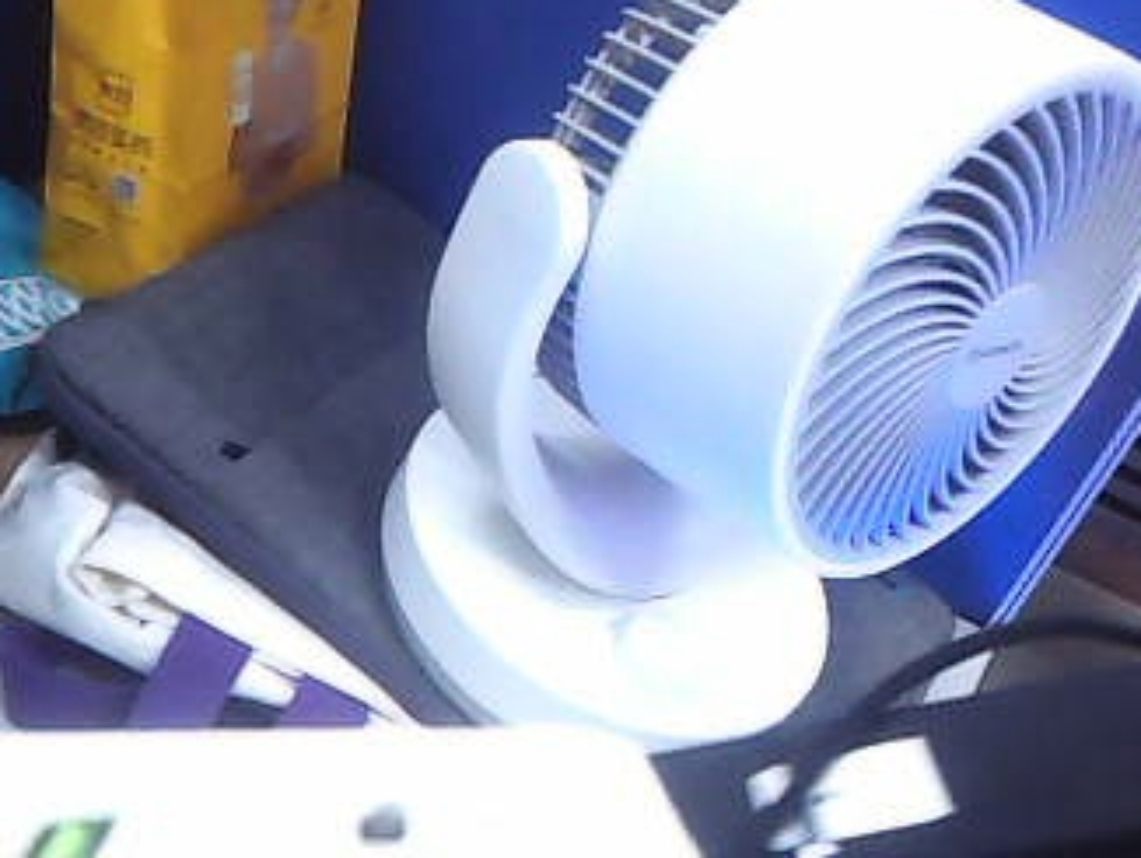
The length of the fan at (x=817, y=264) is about 32.1 cm.
